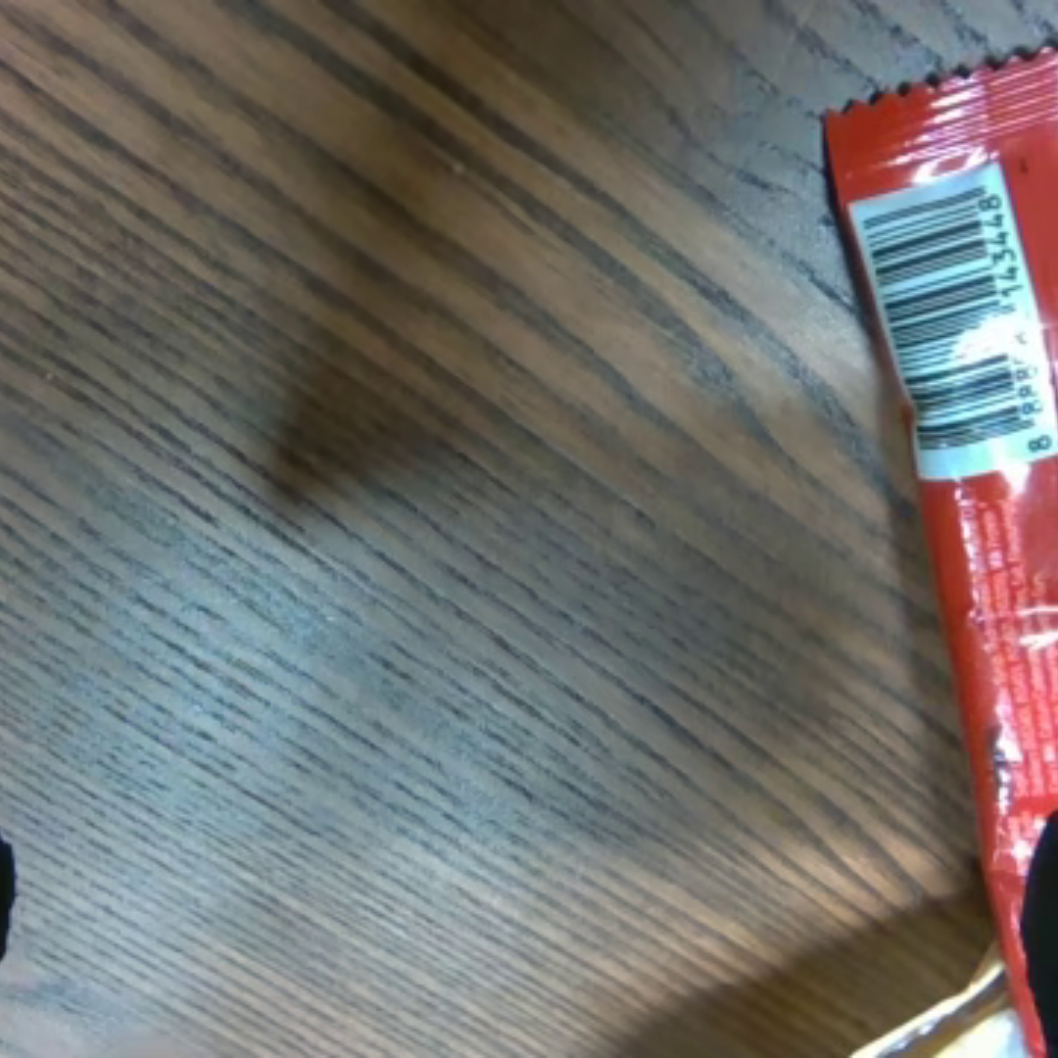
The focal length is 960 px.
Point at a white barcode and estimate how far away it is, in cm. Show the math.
Location: (953, 295)
Edges: (924, 187), (998, 468)
Apparent span = √((998 − 924)² + (468 − 187)²) = 291 px
Real span ≈ 3.2 cm
Distance = focal length × real span / apparent span = 960 × 3.2 / 291 = 10.6 cm
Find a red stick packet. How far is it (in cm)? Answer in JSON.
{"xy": [1006, 171], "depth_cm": 10.0}
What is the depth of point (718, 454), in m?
0.12
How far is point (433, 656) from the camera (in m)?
0.13
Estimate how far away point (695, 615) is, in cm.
12.8
